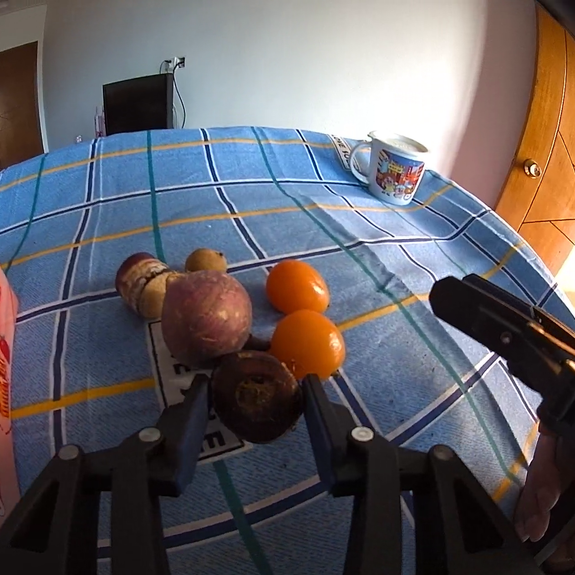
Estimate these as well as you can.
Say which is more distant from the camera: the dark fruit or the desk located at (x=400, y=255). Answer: the desk
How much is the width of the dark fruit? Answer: about 36 mm
